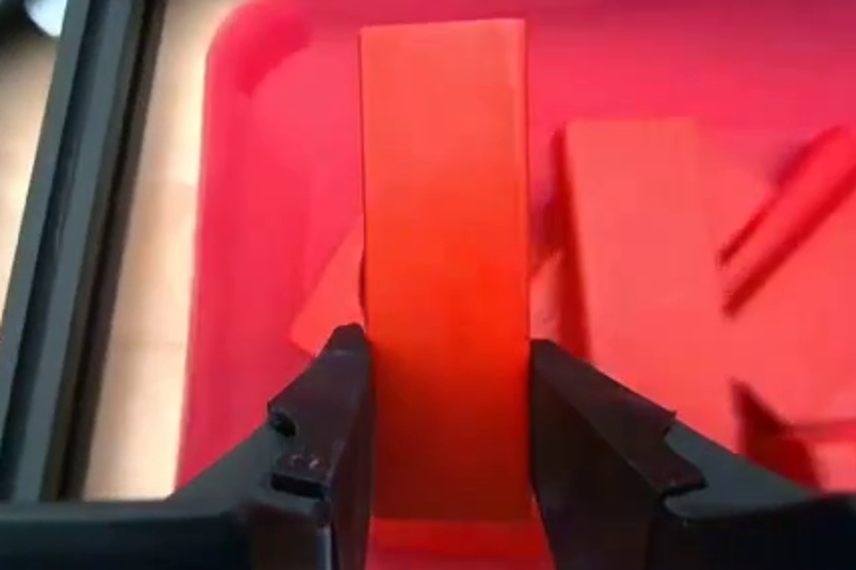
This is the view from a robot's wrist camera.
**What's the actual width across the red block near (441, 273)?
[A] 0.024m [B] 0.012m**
[A]

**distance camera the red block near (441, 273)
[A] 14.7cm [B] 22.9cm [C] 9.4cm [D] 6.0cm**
[C]

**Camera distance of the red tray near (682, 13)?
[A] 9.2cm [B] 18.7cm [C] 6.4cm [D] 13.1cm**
[D]

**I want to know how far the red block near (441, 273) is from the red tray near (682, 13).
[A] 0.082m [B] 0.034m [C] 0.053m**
[A]

